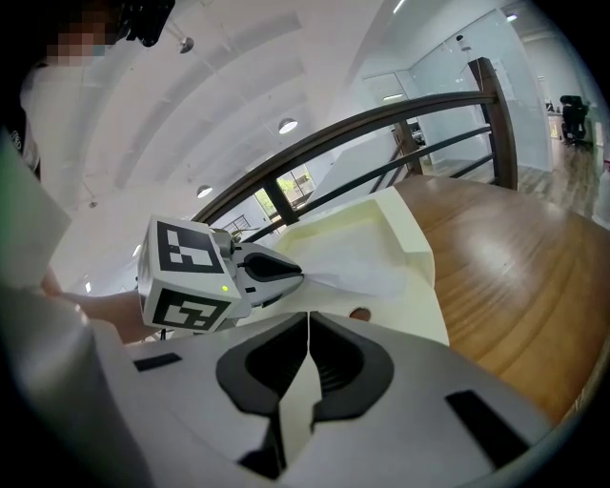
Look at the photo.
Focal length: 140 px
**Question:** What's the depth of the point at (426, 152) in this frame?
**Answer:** Its depth is about 47.9 cm.

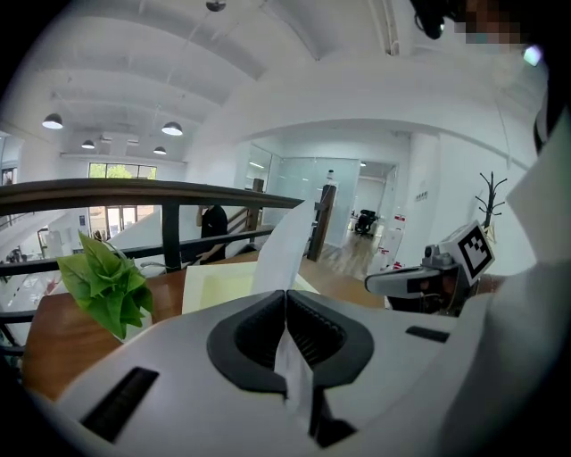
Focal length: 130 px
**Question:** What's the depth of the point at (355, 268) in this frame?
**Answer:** Its depth is about 239.8 cm.

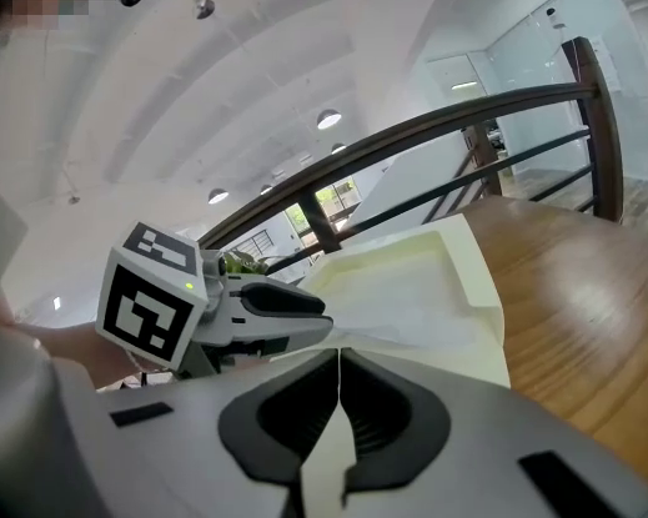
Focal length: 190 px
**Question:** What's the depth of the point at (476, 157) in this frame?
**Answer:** Its depth is about 154.7 cm.

